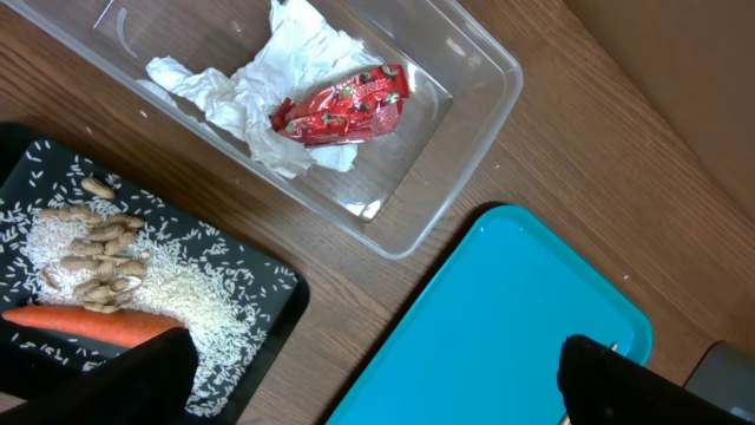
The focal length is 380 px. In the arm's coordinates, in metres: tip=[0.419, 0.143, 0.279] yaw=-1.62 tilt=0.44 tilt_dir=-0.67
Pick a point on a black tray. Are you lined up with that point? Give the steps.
Black tray: pixel (38, 373)
Where the gripper would land: (300, 219)
Offset right in the picture ≈ -0.221 m
Offset up in the picture ≈ -0.127 m
Picture right, in the arm's axes = (cos(yaw), sin(yaw)) = (cos(-1.62), sin(-1.62)) = (-0.049, -0.999)
Picture up, in the arm's axes = (-sin(yaw), cos(yaw)) = (0.999, -0.049)
Move = offset right · picture right + offset up · picture up = -0.221 · (-0.049, -0.999) + (-0.127) · (0.999, -0.049) = (-0.116, 0.227) m
New position = tip + move = (0.419, 0.143) + (-0.116, 0.227) = (0.303, 0.370) m
Length of the move = √((-0.116)² + 0.227²) = 0.255 m
Lined up (within 0.02 m)? 0.255 ≥ 0.02, so no
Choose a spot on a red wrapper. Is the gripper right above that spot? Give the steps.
Red wrapper: pixel (349, 113)
Where the gripper would land: (300, 219)
Offset right in the picture ≈ 0.036 m
Offset up in the picture ≈ 0.092 m
Picture right, in the arm's axes = (cos(yaw), sin(yaw)) = (cos(-1.62), sin(-1.62)) = (-0.049, -0.999)
Picture up, in the arm's axes = (-sin(yaw), cos(yaw)) = (0.999, -0.049)
Move = offset right · picture right + offset up · picture up = 0.036 · (-0.049, -0.999) + 0.092 · (0.999, -0.049) = (0.090, -0.040) m
New position = tip + move = (0.419, 0.143) + (0.090, -0.040) = (0.509, 0.103) m
Length of the move = √(0.090² + (-0.040)²) = 0.098 m
Lined up (within 0.02 m)? 0.098 ≥ 0.02, so no
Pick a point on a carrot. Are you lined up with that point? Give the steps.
Carrot: pixel (126, 328)
Where the gripper would land: (300, 219)
Offset right in the picture ≈ -0.148 m
Offset up in the picture ≈ -0.088 m
Picture right, in the arm's axes = (cos(yaw), sin(yaw)) = (cos(-1.62), sin(-1.62)) = (-0.049, -0.999)
Picture up, in the arm's axes = (-sin(yaw), cos(yaw)) = (0.999, -0.049)
Move = offset right · picture right + offset up · picture up = -0.148 · (-0.049, -0.999) + (-0.088) · (0.999, -0.049) = (-0.081, 0.152) m
New position = tip + move = (0.419, 0.143) + (-0.081, 0.152) = (0.338, 0.295) m
Length of the move = √((-0.081)² + 0.152²) = 0.172 m
Lined up (within 0.02 m)? 0.172 ≥ 0.02, so no
